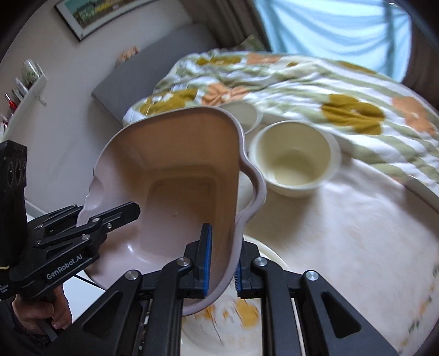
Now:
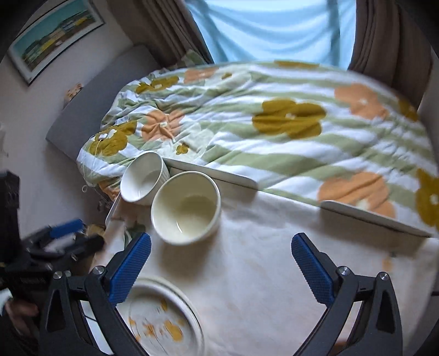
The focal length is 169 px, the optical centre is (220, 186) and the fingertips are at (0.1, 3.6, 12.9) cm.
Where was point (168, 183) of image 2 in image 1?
[276, 126]
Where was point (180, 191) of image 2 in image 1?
[284, 141]
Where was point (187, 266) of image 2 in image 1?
[277, 226]
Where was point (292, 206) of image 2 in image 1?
[383, 178]
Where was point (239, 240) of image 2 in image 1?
[338, 203]
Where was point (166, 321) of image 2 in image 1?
[239, 299]
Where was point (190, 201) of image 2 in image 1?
[289, 155]
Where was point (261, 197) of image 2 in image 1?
[357, 164]
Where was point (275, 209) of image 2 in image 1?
[370, 178]
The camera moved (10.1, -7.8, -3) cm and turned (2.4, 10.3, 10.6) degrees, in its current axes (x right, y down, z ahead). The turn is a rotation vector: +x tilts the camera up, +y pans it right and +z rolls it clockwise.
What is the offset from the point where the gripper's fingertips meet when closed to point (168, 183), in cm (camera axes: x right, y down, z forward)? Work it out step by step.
Match in image 1: (276, 126)
Lens distortion: small
With the camera's turn undone = (276, 126) rotated by (-2.4, -10.3, -10.6) degrees = (233, 130)
Shift in x = 233 - 168 = 65 px
Pixels from centre = 233 - 220 = 13 px
Depth = (focal length * move right - pixels from centre * move ahead) / shift = (169 * 10.1 - 13 * (-3)) / 65 = (1706.9 - (-39)) / 65 = 1745.9 / 65 = 26.9 cm
Right of the camera: about -8.5 cm
Down from the camera: about -0.6 cm
From the fingertips = (right, down, depth) - fingertips = (-8.5, -0.6, 26.9) - (0.1, 3.6, 12.9) = (-8.6, -4.2, 14.0) cm
Would closing now pinch that exact spot? no
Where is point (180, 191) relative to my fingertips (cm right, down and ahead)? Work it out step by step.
Match in image 1: (284, 141)
Lens distortion: small
With the camera's turn undone = (284, 141) rotated by (-2.4, -10.3, -10.6) degrees = (243, 143)
Shift in x = 243 - 180 = 63 px
Pixels from centre = 243 - 220 = 23 px
Depth = (focal length * move right - pixels from centre * move ahead) / shift = (169 * 10.1 - 23 * (-3)) / 63 = (1706.9 - (-69)) / 63 = 1775.9 / 63 = 28.2 cm
Right of the camera = (x - centre x) * depth / focal length = (180 - 220) * 28.2 / 169 = -6.7 cm
Down from the camera = (y - centre y) * depth / focal length = (191 - 186) * 28.2 / 169 = 0.8 cm
From the fingertips = (right, down, depth) - fingertips = (-6.7, 0.8, 28.2) - (0.1, 3.6, 12.9) = (-6.8, -2.8, 15.3) cm
Would closing now pinch that exact spot? no
